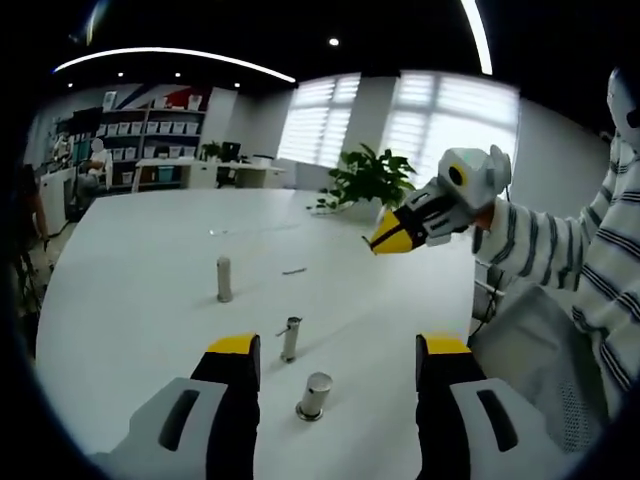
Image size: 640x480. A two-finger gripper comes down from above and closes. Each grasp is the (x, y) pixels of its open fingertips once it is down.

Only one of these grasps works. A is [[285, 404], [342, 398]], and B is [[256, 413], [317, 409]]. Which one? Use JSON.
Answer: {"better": "A", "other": "finger_hits_object"}

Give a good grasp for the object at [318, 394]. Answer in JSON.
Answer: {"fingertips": [[286, 388], [341, 401]]}

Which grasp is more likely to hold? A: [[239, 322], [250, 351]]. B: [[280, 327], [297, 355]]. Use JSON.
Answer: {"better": "B", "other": "misses"}

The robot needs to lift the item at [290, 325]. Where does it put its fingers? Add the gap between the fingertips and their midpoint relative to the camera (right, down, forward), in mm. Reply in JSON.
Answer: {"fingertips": [[280, 326], [298, 356]], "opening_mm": 46, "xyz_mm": [-49, 102, 208]}

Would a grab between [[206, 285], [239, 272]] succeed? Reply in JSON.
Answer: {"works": true}

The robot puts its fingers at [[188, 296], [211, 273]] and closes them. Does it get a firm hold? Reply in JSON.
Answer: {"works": false, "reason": "slips"}

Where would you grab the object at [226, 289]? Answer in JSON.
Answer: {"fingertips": [[210, 278], [237, 279]]}

